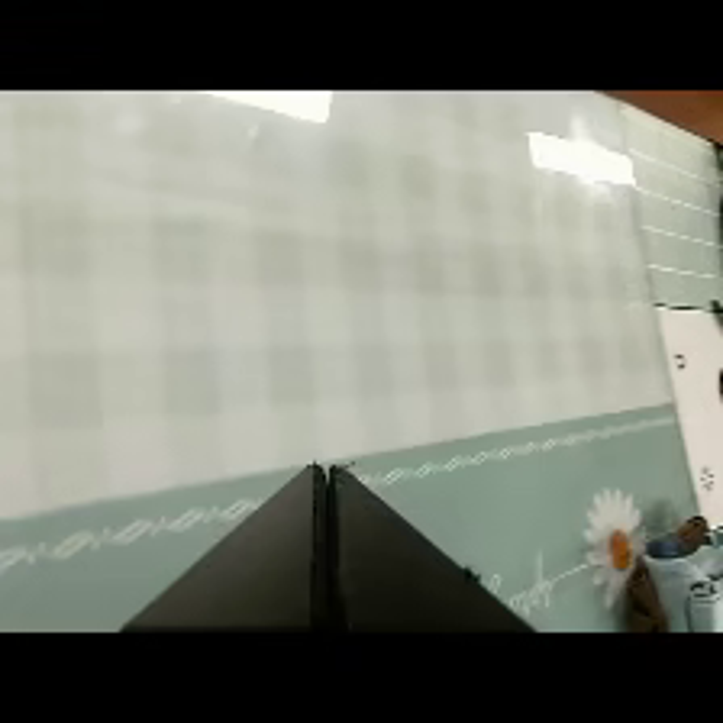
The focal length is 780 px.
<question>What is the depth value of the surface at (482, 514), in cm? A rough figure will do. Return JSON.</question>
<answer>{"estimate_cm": 61}</answer>
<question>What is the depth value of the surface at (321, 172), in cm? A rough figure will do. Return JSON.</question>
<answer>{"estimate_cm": 56}</answer>
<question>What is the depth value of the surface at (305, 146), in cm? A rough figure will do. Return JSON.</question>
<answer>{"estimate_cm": 56}</answer>
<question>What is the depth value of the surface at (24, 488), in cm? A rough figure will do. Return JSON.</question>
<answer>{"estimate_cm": 39}</answer>
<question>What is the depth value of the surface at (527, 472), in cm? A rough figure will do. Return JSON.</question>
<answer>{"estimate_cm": 66}</answer>
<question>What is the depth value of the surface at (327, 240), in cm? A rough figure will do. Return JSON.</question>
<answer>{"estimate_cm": 55}</answer>
